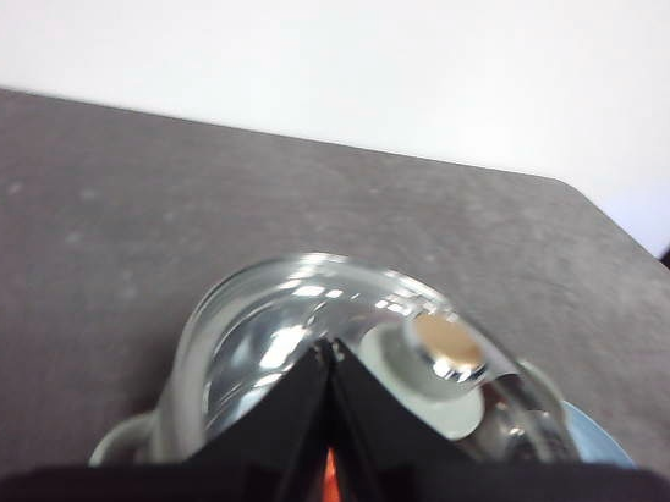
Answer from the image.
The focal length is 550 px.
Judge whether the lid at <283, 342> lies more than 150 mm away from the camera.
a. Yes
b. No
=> a
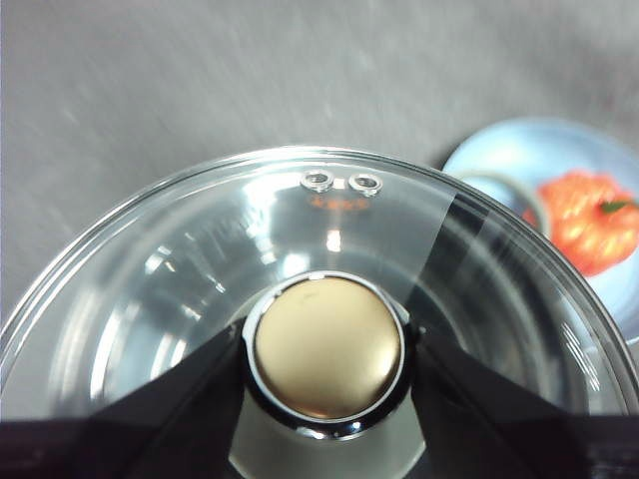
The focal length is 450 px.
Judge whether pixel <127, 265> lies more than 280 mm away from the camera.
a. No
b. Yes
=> a
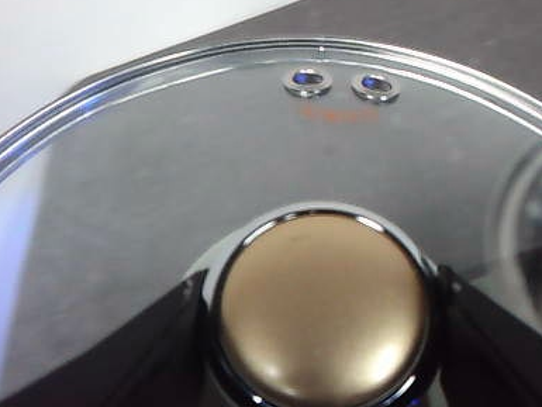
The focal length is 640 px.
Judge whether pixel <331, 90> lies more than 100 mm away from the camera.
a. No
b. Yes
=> b
